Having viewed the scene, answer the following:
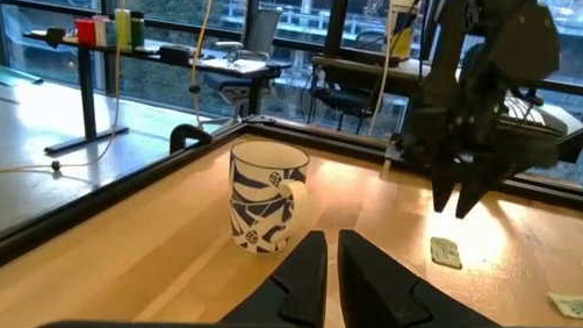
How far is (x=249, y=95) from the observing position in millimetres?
2190

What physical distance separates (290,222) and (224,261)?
81 mm

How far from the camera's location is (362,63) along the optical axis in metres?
1.145

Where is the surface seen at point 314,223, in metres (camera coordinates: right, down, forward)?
(0.030, 0.079, 0.496)

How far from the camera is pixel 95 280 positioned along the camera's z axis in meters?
0.332

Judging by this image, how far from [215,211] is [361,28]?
2542 mm

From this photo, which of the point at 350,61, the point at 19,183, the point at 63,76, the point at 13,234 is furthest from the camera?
the point at 63,76

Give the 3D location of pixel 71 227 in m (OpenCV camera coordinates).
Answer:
(-0.242, 0.070, 0.405)

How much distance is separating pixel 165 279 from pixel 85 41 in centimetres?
214.4

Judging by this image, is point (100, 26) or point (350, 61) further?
point (100, 26)

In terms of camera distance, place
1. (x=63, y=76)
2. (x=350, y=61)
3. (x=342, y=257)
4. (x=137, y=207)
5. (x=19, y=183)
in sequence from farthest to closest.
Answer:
1. (x=63, y=76)
2. (x=19, y=183)
3. (x=350, y=61)
4. (x=137, y=207)
5. (x=342, y=257)

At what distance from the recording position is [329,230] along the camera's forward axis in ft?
1.590

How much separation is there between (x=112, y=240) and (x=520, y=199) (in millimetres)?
689

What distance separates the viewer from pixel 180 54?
1.953 meters

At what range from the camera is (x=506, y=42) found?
1.279ft

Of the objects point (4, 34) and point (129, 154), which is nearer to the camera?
point (129, 154)

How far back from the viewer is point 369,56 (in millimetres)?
1153

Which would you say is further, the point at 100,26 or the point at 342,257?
the point at 100,26

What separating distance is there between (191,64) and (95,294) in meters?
1.763

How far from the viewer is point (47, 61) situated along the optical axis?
3587mm

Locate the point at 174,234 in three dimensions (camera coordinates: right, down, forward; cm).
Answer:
(-13.3, 8.0, 42.3)

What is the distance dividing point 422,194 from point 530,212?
18.9 centimetres

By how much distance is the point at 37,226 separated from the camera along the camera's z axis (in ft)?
1.222
